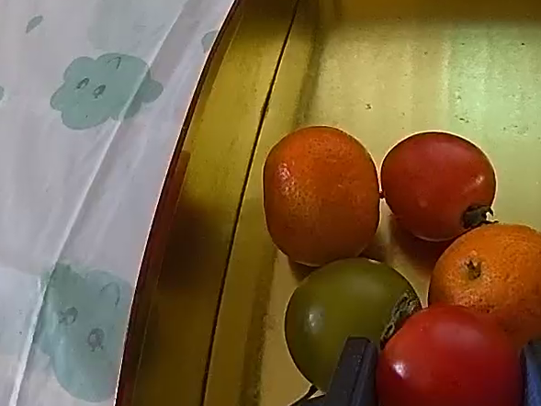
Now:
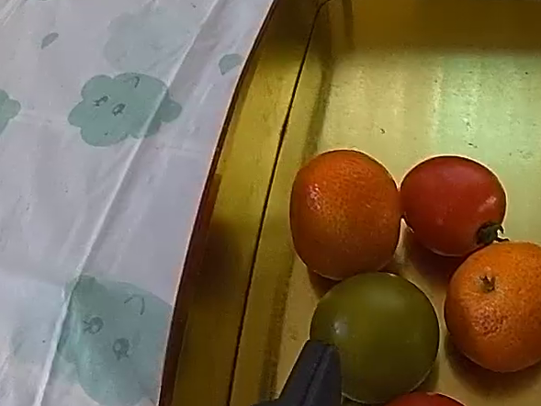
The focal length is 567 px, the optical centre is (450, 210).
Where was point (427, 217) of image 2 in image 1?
[409, 198]
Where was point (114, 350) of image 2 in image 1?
[88, 341]
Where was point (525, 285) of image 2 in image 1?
[514, 271]
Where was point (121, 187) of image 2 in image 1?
[100, 172]
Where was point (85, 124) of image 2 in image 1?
[66, 108]
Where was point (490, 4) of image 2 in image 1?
out of view
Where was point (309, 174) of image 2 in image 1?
[279, 154]
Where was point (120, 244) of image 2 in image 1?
[97, 231]
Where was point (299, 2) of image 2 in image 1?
out of view
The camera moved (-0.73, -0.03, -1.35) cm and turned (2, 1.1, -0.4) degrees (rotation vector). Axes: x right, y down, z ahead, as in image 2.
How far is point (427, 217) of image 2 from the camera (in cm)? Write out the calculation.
Same point in image 1: (409, 198)
Lens distortion: small
Without the rotation = (409, 198) rotated by (-2, -1.1, 0.4) degrees = (398, 217)
Disparity in x = 398 - 427 = -29 px
Pixels from centre = 398 - 450 = -52 px
Depth = (focal length * move right - pixels from centre * move ahead) / disparity = (567 * (-0.73) - (-52) * (-1.35)) / (-29) = (-413.91 - 70.2) / (-29) = -484.11 / (-29) = 16.7 cm
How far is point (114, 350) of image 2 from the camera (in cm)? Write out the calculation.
Same point in image 1: (88, 341)
Lens distortion: too large to triangulate
Depth ≈ 16.8 cm
